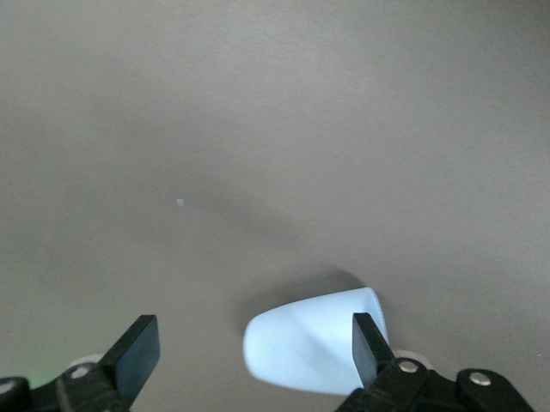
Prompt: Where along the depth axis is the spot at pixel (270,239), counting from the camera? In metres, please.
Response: 0.313m.

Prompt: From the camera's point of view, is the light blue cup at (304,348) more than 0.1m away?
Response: Yes.

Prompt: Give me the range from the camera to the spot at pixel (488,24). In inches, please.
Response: 9.4in.

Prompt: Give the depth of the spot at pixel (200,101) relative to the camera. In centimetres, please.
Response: 31.2cm.

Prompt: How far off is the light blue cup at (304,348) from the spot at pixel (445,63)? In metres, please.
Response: 0.259m.

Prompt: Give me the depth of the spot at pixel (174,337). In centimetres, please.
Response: 36.2cm.

